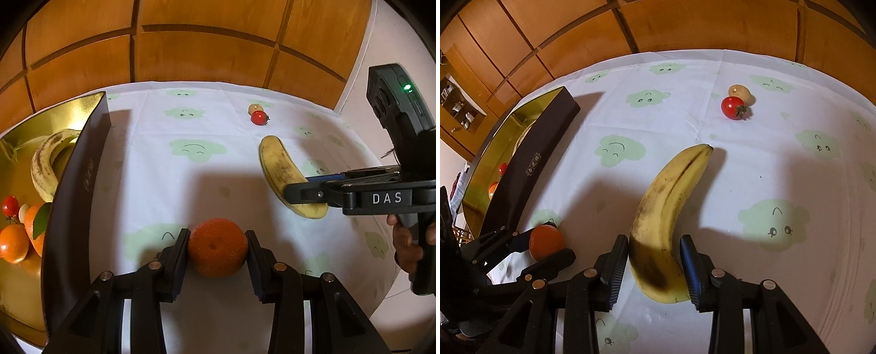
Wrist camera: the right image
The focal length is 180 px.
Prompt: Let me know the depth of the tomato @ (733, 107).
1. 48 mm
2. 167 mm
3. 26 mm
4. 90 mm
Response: 2

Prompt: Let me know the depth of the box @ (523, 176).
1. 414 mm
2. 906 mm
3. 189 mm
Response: 3

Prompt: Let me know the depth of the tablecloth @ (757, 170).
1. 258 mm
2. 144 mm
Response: 2

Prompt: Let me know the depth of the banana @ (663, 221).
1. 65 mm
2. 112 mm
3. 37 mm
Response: 2

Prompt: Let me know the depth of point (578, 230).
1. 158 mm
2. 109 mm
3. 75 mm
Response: 1

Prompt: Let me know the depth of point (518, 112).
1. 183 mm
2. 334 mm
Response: 2

